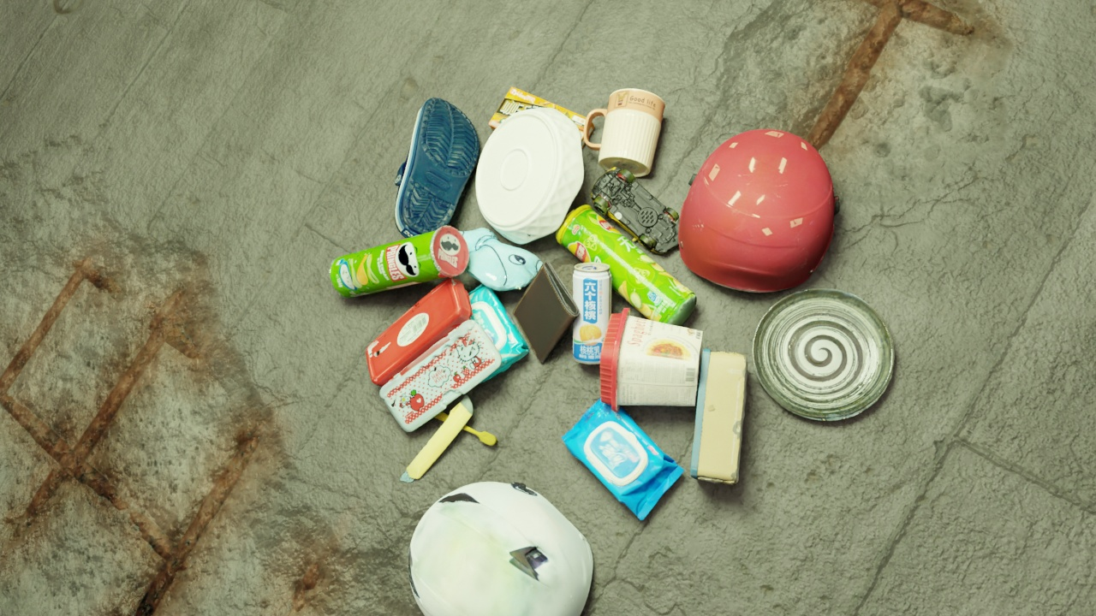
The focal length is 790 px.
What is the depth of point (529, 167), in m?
1.14
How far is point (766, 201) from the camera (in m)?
0.98
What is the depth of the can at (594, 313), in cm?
109.1
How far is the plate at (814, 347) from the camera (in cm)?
104.4
